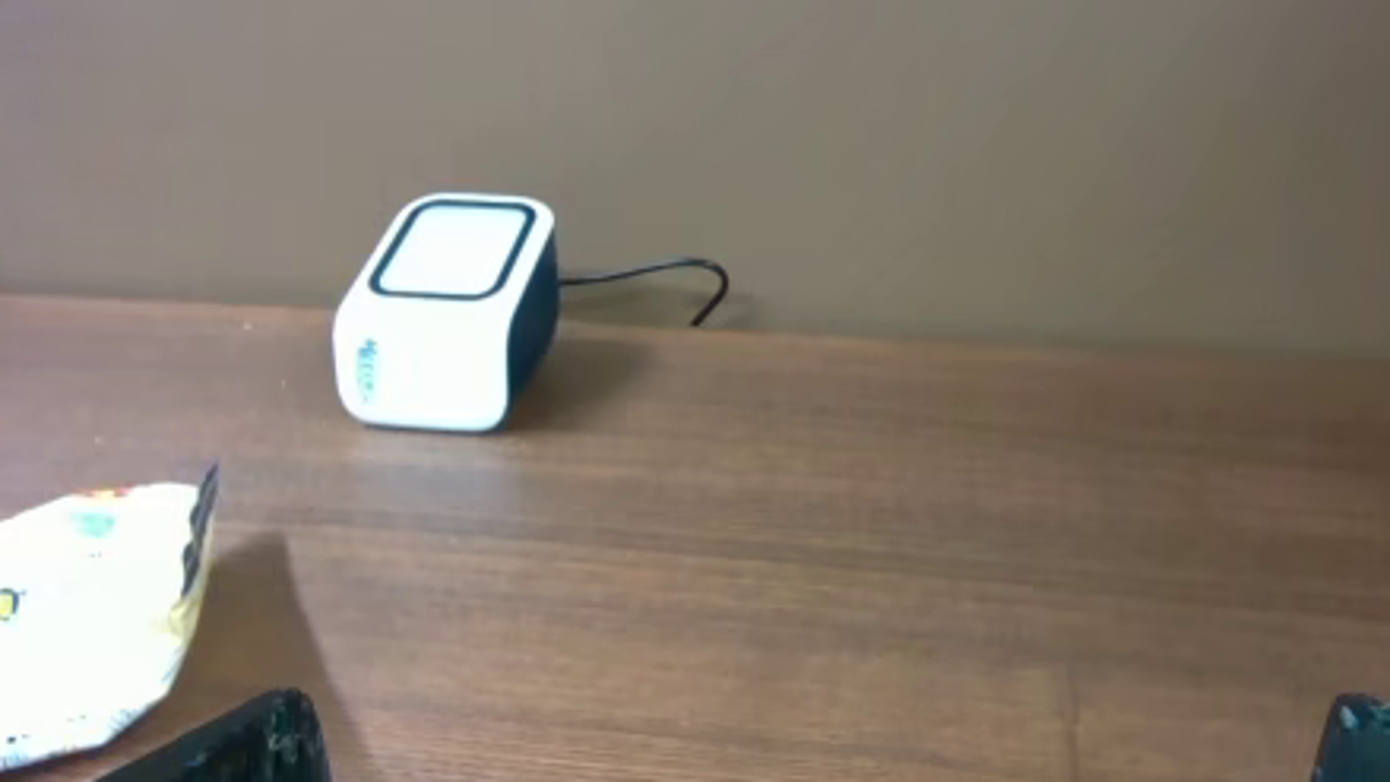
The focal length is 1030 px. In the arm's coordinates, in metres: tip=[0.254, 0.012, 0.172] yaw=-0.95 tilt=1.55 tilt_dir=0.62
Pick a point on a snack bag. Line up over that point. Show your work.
Snack bag: pixel (1, 647)
Spot straight below the gripper: below the image
Error right in the image ~ -0.246 m
Error up in the image ~ 0.171 m
Image right, in the arm's axes = (cos(yaw), sin(yaw)) = (cos(-0.95), sin(-0.95)) = (0.582, -0.813)
Image up, in the arm's axes = (-sin(yaw), cos(yaw)) = (0.813, 0.582)
Move = error right * image right + error up * image up = -0.246 * (0.582, -0.813) + 0.171 * (0.813, 0.582) = (-0.004, 0.300) m
Target = tip + move = (0.254, 0.012) + (-0.004, 0.300) = (0.250, 0.312) m
Length of the move = sqrt((-0.004)**2 + 0.300**2) = 0.300 m
Lined up before moving (within 0.02 m)? 0.300 >= 0.02, so no
